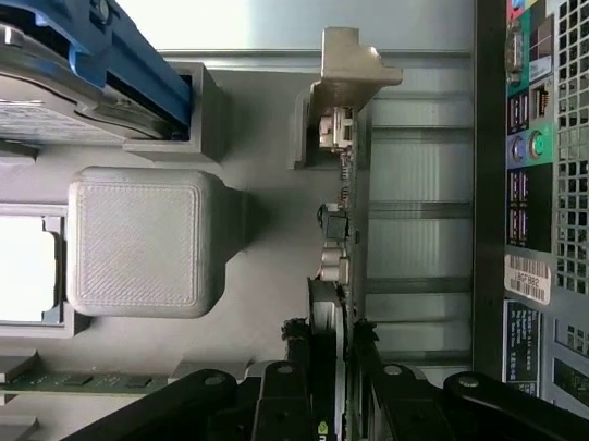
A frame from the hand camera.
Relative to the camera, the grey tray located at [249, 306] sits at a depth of 22.3 centimeters.
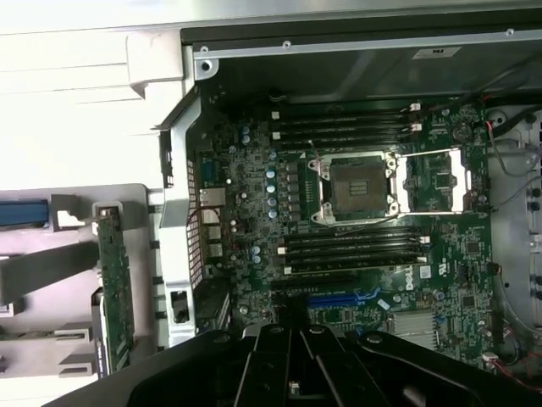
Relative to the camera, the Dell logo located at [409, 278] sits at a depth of 35.9 centimeters.
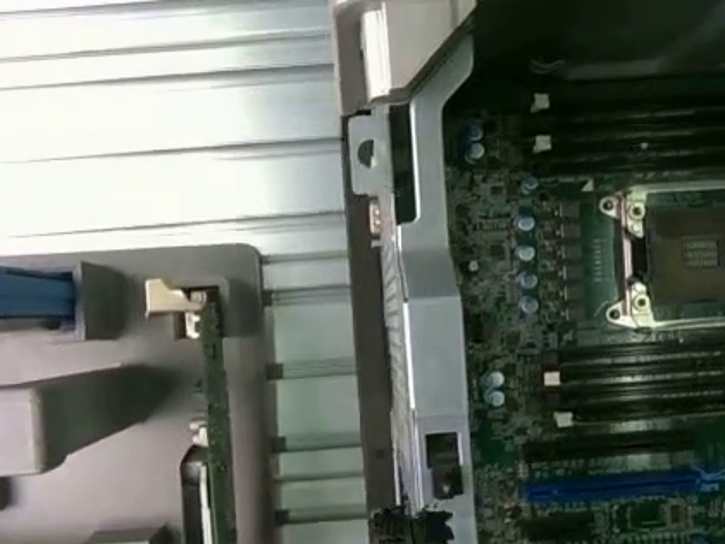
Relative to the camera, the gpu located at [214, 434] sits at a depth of 28.9 centimeters.
